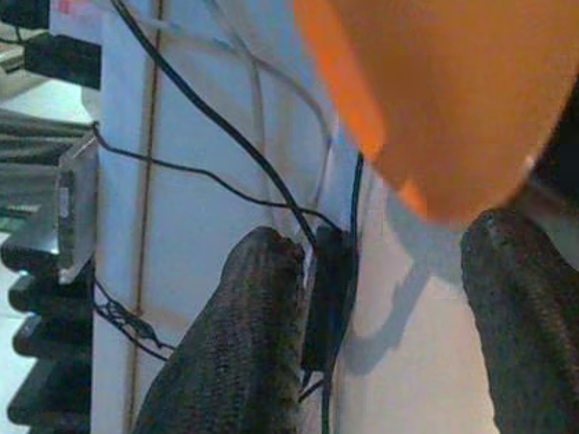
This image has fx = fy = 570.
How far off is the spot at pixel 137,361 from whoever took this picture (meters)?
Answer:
0.599
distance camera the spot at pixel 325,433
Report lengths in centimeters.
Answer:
45.9
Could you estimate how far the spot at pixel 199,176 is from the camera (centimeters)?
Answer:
50.1
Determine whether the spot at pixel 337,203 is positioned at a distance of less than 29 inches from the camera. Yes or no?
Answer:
yes
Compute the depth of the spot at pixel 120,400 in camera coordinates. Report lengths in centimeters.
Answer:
61.3
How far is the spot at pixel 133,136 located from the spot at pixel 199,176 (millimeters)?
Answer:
65
